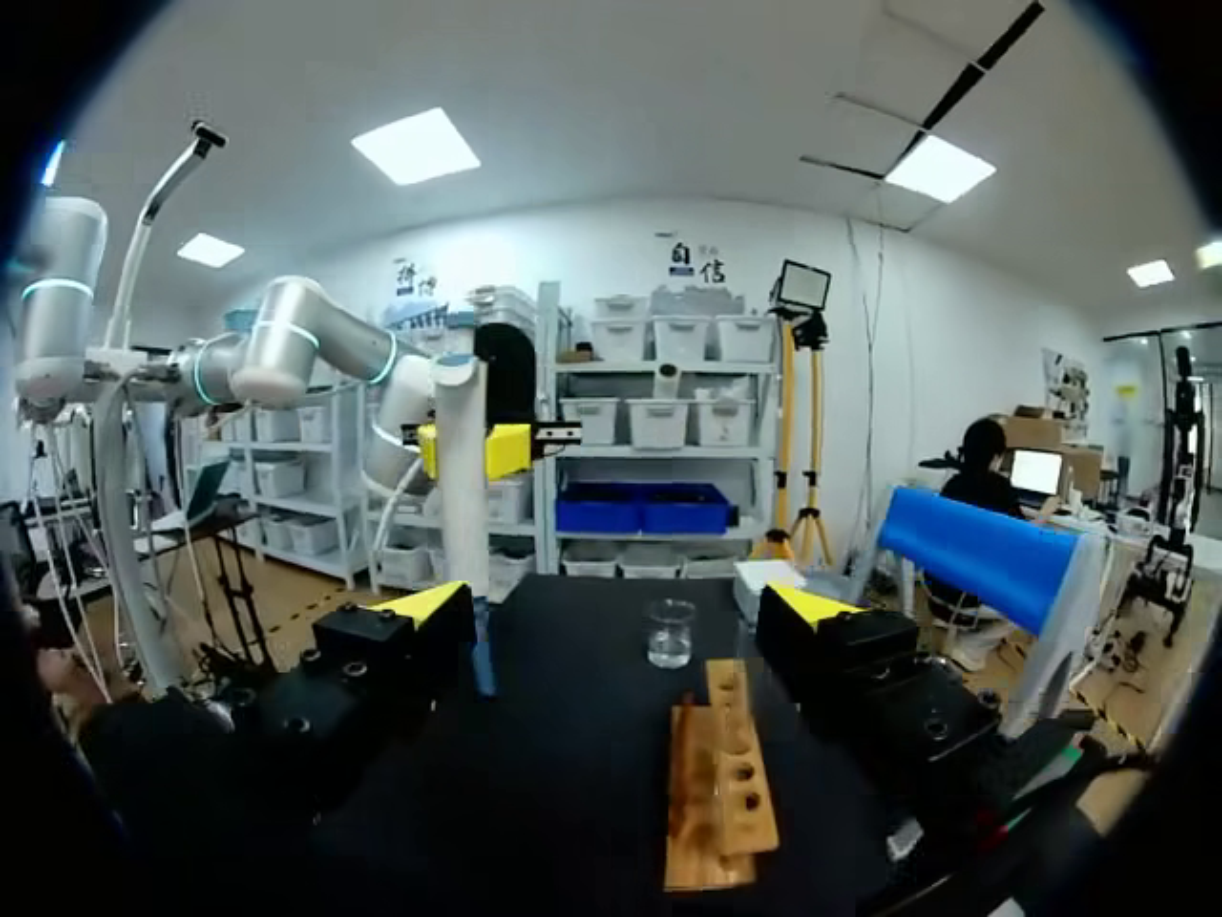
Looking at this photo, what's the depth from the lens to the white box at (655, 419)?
Maybe 1.861 m.
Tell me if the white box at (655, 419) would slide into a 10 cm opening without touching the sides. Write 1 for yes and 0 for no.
0
